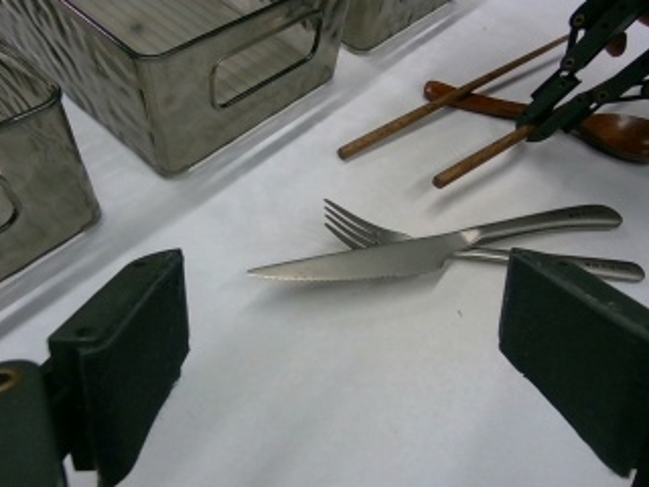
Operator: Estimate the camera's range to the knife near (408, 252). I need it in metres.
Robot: Approximately 0.227 m.
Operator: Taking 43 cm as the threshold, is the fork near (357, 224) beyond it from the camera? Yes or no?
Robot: No.
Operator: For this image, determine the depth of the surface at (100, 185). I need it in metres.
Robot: Roughly 0.233 m from the viewpoint.
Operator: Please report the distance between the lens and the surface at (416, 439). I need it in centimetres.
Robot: About 18.8 cm.
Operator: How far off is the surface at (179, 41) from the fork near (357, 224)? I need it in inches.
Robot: Somewhere around 7.6 in.
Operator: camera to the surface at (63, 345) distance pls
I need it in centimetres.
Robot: I'd estimate 6.4 cm.
